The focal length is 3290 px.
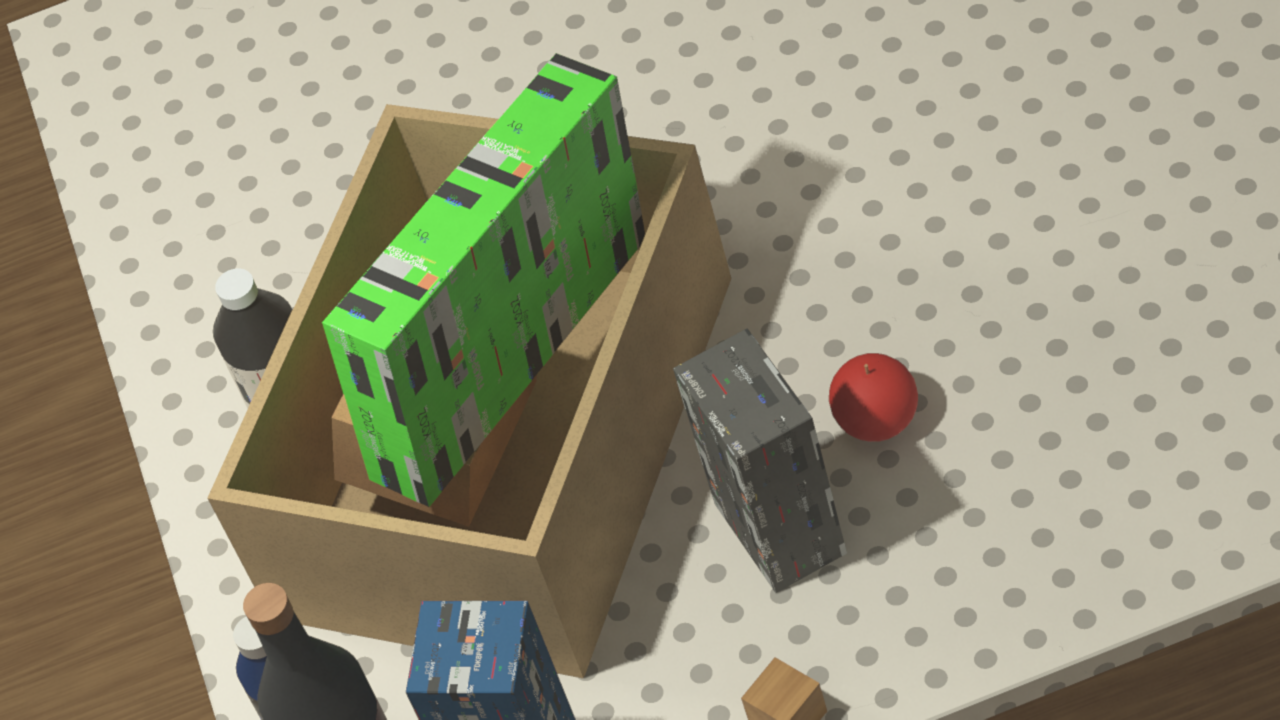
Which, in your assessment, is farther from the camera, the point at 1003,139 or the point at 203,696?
the point at 203,696

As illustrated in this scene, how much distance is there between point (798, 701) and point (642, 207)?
0.45m

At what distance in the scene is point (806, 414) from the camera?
233.2 centimetres

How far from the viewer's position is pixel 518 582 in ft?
7.74

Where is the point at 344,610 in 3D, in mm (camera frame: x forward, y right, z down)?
(2484, -223, 189)

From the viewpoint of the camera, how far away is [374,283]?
7.530 feet

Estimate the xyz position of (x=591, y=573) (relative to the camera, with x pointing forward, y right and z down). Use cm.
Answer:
(243.4, -3.6, 15.8)

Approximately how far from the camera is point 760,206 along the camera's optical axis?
2687 millimetres

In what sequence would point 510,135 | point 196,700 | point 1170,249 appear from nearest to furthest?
point 510,135
point 1170,249
point 196,700

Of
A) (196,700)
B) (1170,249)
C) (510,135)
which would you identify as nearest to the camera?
(510,135)

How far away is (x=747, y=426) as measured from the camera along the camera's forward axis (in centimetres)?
233.6

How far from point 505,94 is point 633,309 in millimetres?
436

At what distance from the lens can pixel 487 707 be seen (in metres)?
2.25

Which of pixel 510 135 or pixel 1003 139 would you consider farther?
pixel 1003 139

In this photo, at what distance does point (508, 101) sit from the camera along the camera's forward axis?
2.81 m

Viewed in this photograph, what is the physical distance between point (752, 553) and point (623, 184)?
11.57 inches

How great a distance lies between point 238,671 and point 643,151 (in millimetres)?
505

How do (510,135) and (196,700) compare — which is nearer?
(510,135)

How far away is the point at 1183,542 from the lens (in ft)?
7.95

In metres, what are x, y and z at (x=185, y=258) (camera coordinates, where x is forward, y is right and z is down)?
(2.771, -0.383, -0.086)

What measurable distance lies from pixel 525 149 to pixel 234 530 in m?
0.36

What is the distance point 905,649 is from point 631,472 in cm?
24.9

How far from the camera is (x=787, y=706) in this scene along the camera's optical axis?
2.36 meters
